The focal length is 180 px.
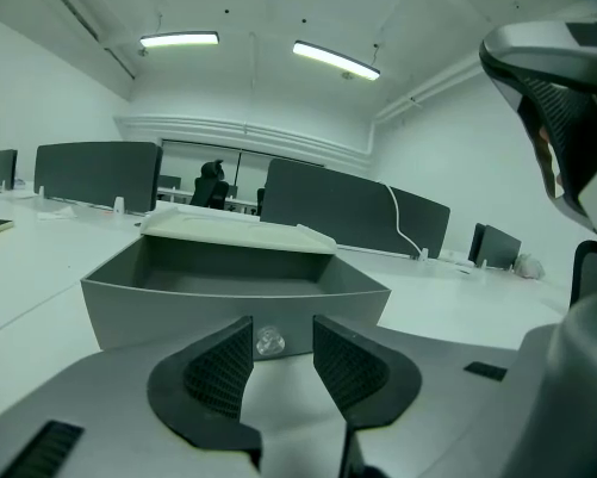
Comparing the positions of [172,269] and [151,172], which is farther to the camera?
[151,172]

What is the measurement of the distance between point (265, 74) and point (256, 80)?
7.55 inches

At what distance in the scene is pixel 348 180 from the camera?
1.839 feet

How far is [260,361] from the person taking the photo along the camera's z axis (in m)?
0.13

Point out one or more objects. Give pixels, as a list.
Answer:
- drawer [235,297]

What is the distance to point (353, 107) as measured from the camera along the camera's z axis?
10.033 feet

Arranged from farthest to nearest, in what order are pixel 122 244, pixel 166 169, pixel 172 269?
pixel 166 169, pixel 122 244, pixel 172 269

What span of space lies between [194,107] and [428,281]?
389.6 cm

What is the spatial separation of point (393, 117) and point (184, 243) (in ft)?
12.91

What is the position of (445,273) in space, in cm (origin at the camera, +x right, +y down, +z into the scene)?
(51.7, 12.5, 54.6)

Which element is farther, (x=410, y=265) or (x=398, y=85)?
(x=398, y=85)

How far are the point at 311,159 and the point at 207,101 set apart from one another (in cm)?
225.4

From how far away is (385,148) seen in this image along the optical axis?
301.0 cm

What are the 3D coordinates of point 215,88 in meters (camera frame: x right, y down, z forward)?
(-1.468, -2.738, 2.461)

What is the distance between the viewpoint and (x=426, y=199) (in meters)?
0.63

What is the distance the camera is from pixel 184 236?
0.16m

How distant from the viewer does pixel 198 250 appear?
0.20m

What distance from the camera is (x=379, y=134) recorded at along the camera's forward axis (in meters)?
3.17
